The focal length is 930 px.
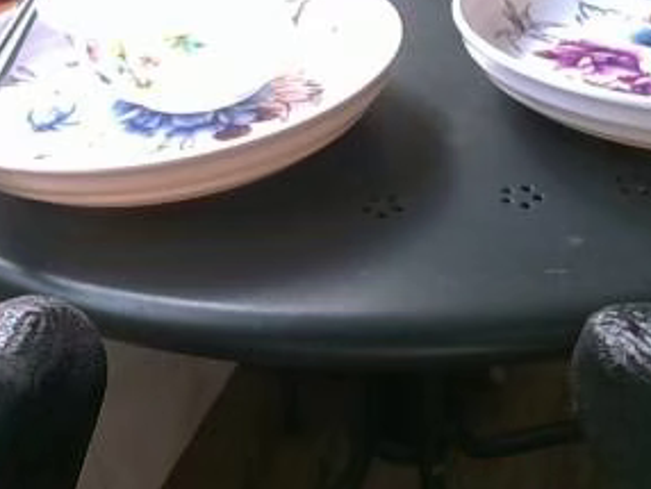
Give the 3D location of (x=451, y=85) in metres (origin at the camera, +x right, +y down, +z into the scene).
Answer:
(0.059, -0.074, 0.436)

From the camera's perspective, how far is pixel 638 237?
325 millimetres

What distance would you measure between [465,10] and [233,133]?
0.123 meters

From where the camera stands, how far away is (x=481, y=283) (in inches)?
12.19

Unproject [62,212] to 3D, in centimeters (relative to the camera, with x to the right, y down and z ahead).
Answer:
(-10.5, -1.3, 36.7)

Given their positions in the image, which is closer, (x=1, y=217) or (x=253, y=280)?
(x=253, y=280)

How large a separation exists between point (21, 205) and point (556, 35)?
0.266 m

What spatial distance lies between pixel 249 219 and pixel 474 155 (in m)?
0.097

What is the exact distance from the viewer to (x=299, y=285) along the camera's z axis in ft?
1.034

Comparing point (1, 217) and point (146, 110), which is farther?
point (146, 110)

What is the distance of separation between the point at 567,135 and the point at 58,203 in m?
0.207

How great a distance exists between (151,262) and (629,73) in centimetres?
23.0

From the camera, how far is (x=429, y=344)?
0.966 ft

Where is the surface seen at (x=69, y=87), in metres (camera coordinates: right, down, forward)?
(-0.126, -0.077, 0.450)

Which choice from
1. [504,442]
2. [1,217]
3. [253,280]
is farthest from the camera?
[504,442]

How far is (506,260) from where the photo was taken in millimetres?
318

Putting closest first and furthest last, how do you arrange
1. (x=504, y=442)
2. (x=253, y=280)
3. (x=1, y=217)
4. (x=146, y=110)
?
(x=253, y=280) < (x=1, y=217) < (x=146, y=110) < (x=504, y=442)

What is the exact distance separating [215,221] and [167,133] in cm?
7.1

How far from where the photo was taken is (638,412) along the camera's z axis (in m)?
0.091

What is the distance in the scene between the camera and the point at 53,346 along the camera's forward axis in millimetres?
87

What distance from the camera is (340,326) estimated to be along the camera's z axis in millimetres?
299

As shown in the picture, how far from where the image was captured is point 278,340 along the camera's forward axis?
30.2cm
